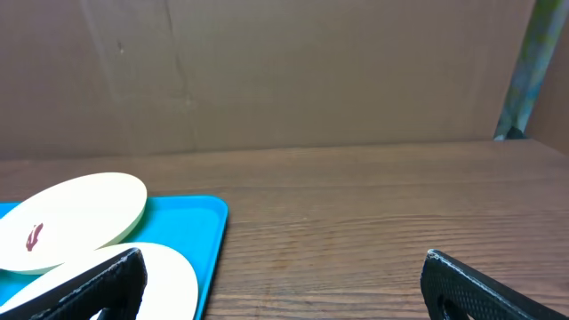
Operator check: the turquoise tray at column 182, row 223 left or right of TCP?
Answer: left
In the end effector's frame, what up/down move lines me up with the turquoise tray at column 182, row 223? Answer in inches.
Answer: down: 7.0 in
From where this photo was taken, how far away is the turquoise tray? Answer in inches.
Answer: 15.9 in
